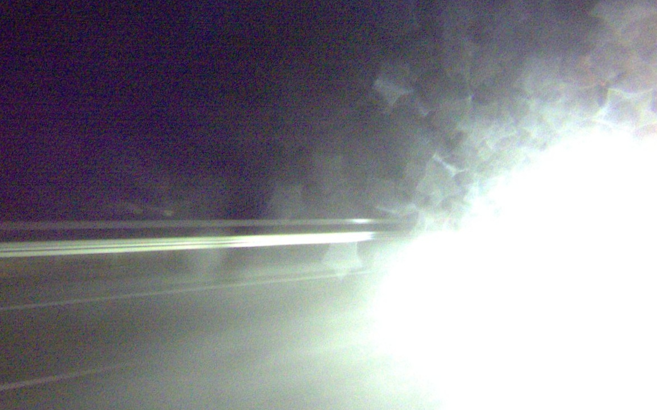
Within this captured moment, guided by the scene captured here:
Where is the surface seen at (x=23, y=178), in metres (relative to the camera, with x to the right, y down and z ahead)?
(-13.00, -1.08, 23.03)

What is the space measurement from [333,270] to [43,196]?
1652 centimetres

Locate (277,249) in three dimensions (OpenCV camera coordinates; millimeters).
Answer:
(-1698, 1397, 18350)

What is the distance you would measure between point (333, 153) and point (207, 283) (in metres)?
29.4

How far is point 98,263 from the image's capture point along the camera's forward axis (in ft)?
41.7

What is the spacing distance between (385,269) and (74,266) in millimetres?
7414

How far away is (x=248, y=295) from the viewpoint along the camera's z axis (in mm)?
9399

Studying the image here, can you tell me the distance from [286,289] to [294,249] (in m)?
7.60

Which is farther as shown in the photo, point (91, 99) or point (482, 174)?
point (482, 174)

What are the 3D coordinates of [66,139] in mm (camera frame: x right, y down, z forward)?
(-14878, -3565, 30925)

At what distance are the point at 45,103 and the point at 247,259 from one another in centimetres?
1592

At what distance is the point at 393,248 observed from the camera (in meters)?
20.0

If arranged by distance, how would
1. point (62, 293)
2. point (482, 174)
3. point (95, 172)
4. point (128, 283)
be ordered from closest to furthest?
point (62, 293)
point (128, 283)
point (95, 172)
point (482, 174)

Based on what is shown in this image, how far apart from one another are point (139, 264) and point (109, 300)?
4.97 meters

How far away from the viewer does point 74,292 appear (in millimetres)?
9294

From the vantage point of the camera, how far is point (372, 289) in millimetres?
10490

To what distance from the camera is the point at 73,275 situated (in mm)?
11733

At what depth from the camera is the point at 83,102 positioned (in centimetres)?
2658

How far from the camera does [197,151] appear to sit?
28.7 meters

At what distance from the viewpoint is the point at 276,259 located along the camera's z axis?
15.9m

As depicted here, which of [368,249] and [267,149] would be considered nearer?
[368,249]

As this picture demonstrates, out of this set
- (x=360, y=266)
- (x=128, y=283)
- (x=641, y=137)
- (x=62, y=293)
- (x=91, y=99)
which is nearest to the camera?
(x=62, y=293)

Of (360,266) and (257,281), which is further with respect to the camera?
(360,266)
